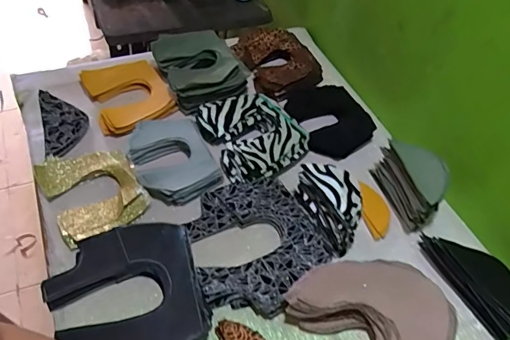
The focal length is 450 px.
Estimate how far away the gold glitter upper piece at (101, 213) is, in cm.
68.3
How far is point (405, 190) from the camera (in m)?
0.66
